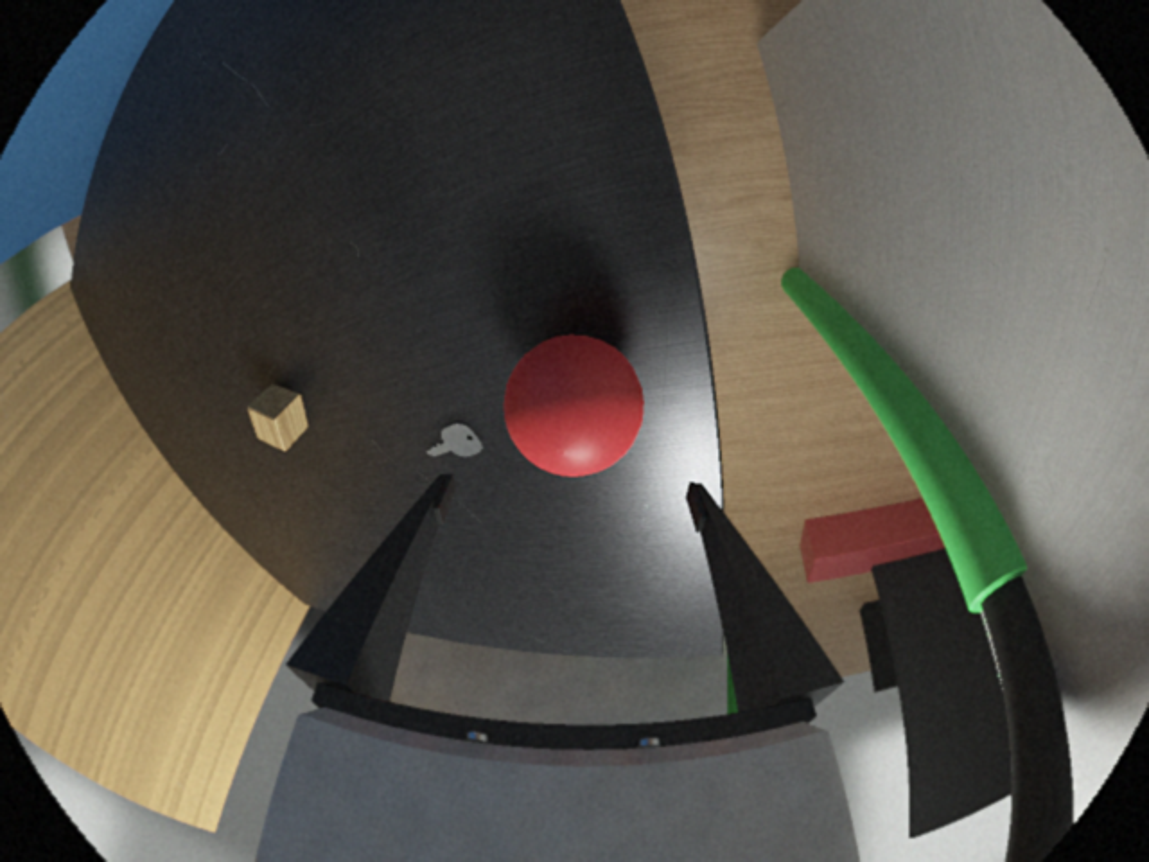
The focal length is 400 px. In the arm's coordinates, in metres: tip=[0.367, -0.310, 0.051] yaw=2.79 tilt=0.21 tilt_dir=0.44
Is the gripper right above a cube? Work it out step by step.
Cube: at (279, 417)
Where the gripper would land: (573, 474)
Gap right in the picture: about -0.199 m
Gap up in the picture: about -0.021 m (measured parallel to the ground, though from here the point appears above the landing spot)
Picture right, in the arm's axes = (cos(yaw), sin(yaw)) = (cos(2.79), sin(2.79)) = (-0.939, 0.344)
Picture up, in the arm's axes = (-sin(yaw), cos(yaw)) = (-0.344, -0.939)
Move = gap right * picture right + gap up * picture up = -0.199 * (-0.939, 0.344) + (-0.021) * (-0.344, -0.939) = (0.194, -0.049) m
Target = tip + move = (0.367, -0.310) + (0.194, -0.049) = (0.561, -0.359) m
Length of the move = sqrt(0.194^2 + (-0.049)^2) = 0.200 m
Lined up (within 0.02 m)? 0.200 >= 0.02, so no
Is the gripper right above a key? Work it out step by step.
Key: at (458, 440)
Where the gripper would land: (573, 474)
Gap right in the picture: about -0.075 m
Gap up in the picture: about -0.037 m (measured parallel to the ground, though from here the point appears above the landing spot)
Picture right, in the arm's axes = (cos(yaw), sin(yaw)) = (cos(2.79), sin(2.79)) = (-0.939, 0.344)
Picture up, in the arm's axes = (-sin(yaw), cos(yaw)) = (-0.344, -0.939)
Move = gap right * picture right + gap up * picture up = -0.075 * (-0.939, 0.344) + (-0.037) * (-0.344, -0.939) = (0.083, 0.009) m
Target = tip + move = (0.367, -0.310) + (0.083, 0.009) = (0.450, -0.301) m
Length of the move = sqrt(0.083^2 + 0.009^2) = 0.083 m
Lined up (within 0.02 m)? 0.083 >= 0.02, so no
